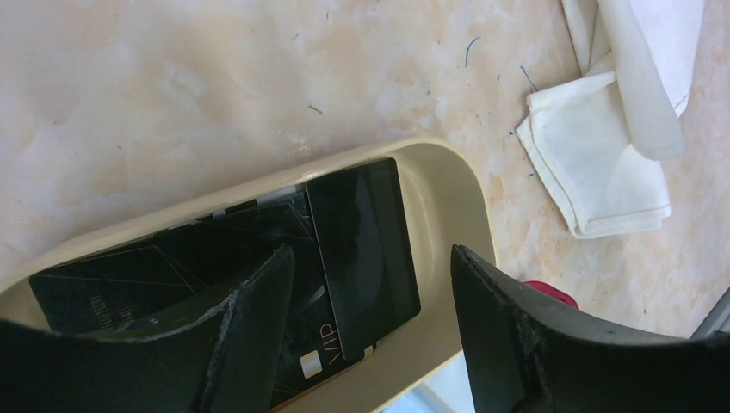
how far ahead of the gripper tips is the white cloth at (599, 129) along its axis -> 13.3 centimetres.
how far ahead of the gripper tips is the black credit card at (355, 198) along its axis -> 3.2 centimetres.
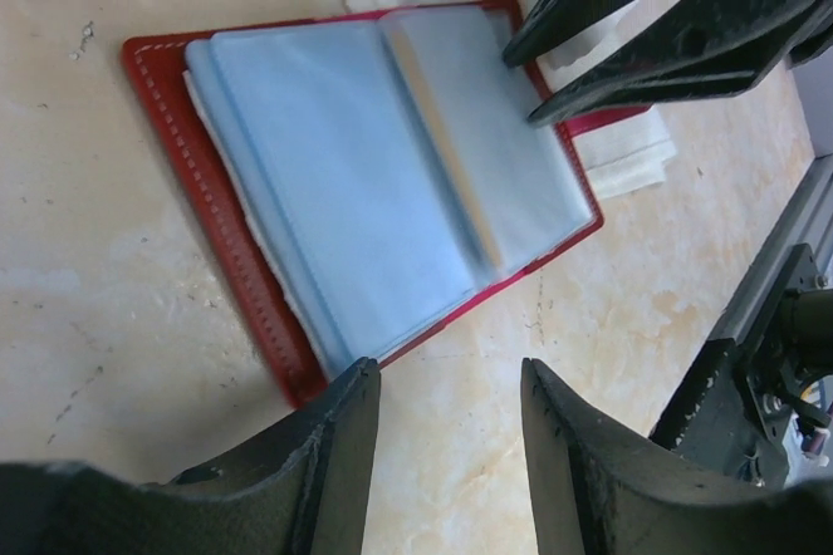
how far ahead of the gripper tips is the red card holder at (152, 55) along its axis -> 5.0 centimetres.
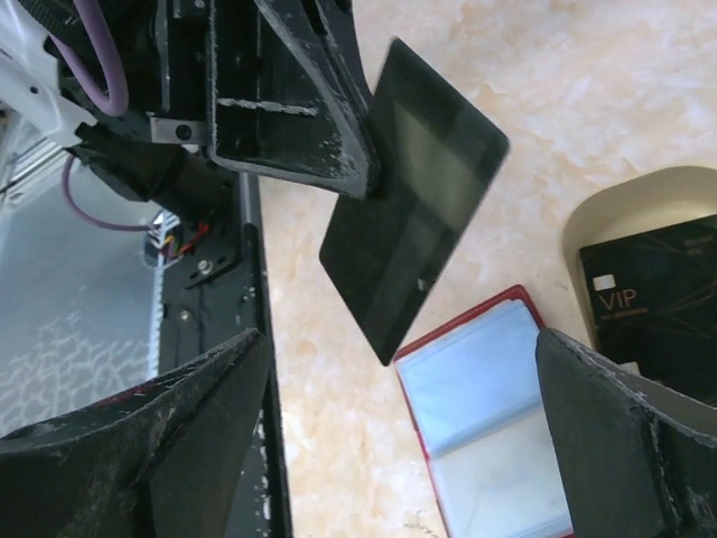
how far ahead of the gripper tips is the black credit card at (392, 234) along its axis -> 2.0 centimetres.
